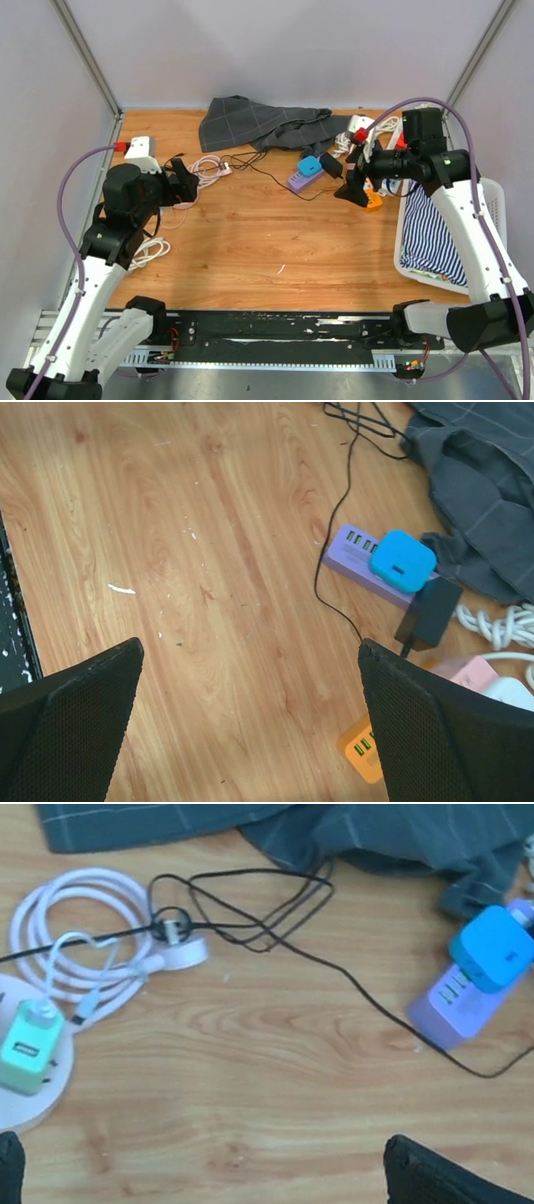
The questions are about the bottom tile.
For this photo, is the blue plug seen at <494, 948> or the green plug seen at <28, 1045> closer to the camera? The green plug sits closer.
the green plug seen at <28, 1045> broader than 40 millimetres No.
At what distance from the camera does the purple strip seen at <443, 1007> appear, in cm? Roughly 46.5 centimetres.
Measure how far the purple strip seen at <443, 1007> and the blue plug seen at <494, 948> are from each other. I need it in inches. My estimate is 2.6 inches.
